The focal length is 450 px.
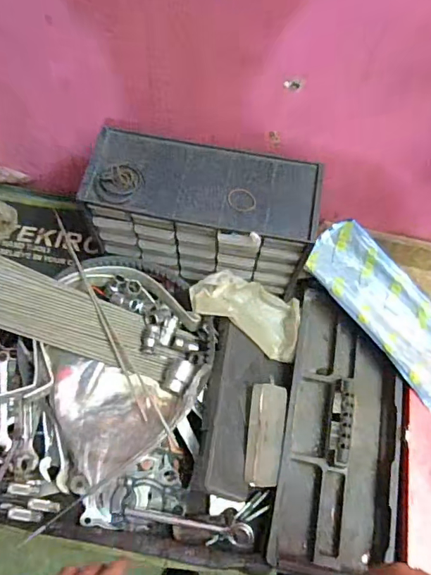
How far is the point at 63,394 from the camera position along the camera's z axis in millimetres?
584

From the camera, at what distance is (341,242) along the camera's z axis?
68.2 cm

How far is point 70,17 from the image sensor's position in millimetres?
497

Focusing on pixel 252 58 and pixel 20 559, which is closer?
pixel 252 58

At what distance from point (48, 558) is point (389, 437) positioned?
3.501 feet

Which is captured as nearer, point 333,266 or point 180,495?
point 180,495

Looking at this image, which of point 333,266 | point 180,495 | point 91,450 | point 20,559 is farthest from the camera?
point 20,559

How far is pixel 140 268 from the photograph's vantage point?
2.170 ft

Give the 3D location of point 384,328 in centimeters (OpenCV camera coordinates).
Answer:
(24.9, 6.1, 65.9)

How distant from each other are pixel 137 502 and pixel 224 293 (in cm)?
30.7

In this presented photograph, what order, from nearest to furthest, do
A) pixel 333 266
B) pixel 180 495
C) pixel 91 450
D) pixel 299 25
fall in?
pixel 299 25, pixel 91 450, pixel 180 495, pixel 333 266

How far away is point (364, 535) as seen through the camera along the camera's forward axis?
0.600 metres

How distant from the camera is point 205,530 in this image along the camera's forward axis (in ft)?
1.913

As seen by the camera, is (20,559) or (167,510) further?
(20,559)

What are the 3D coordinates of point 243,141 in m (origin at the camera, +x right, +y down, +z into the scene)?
(0.038, -0.199, 0.615)

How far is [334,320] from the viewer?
2.305 feet

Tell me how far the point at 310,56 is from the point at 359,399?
1.558 ft

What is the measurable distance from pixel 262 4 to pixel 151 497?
60.1cm

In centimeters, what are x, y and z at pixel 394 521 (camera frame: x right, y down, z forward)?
(23.4, 30.7, 58.8)

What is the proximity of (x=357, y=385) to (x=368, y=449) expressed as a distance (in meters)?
0.091

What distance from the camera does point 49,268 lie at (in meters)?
0.734

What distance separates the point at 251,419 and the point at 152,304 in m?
0.218

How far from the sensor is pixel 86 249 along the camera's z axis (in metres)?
0.756
